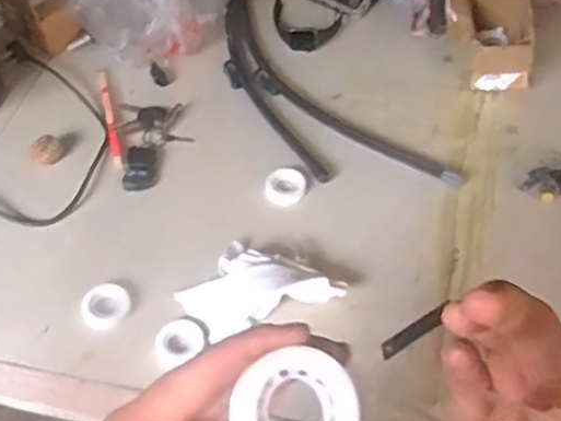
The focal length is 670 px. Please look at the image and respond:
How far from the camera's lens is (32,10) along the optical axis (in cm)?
89.9

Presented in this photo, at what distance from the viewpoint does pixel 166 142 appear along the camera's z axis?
0.85 meters

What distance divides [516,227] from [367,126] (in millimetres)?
238

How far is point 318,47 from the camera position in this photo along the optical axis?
3.146 ft

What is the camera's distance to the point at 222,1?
954mm

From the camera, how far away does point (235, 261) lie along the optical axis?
72.3 cm

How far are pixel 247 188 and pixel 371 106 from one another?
22.4 centimetres

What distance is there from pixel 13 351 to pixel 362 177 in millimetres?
429

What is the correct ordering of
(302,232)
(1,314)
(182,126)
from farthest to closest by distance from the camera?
(182,126), (302,232), (1,314)

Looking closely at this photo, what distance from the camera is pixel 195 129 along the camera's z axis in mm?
869

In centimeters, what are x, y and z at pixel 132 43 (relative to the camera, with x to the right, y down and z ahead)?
(-19.7, -22.3, 89.5)

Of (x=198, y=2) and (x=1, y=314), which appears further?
(x=198, y=2)

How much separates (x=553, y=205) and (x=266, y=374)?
0.61 m

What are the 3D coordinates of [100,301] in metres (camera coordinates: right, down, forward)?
(-0.189, 0.095, 0.715)

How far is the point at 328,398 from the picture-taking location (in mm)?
269

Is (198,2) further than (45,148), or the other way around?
(198,2)

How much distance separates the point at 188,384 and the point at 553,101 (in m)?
0.77

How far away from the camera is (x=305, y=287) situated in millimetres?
690

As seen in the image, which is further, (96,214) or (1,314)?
(96,214)

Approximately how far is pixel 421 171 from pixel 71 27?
511 mm

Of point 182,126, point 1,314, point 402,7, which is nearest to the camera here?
point 1,314

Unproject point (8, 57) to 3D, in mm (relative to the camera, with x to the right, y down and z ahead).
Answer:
(-373, -210, 923)

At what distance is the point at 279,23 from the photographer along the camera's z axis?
0.98 m
